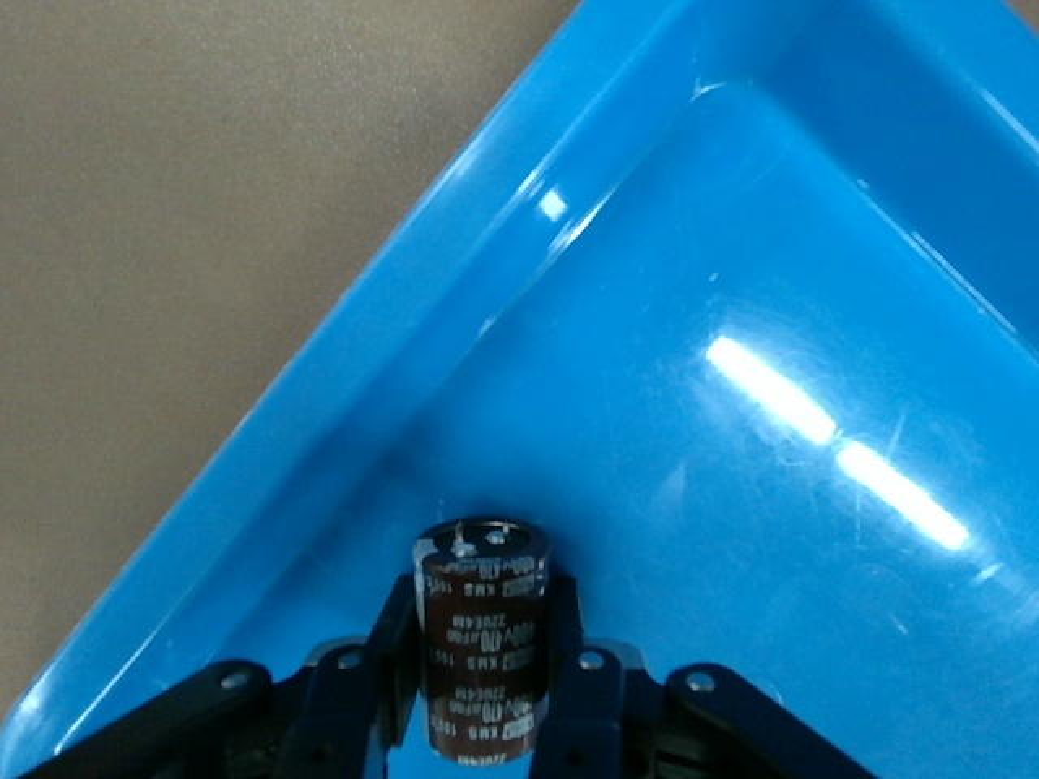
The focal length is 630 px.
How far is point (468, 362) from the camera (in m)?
0.143
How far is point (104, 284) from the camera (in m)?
0.147
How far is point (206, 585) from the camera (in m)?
0.126
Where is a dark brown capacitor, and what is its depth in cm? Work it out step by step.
Location: (481, 641)
Opposite edges: (422, 642), (546, 642)
Size in the image = 546 - 422 = 124 px
Physical size ≈ 2.6 cm
Distance = focal length · physical size / size in the image = 630 · 2.6 / 124 = 13.2 cm
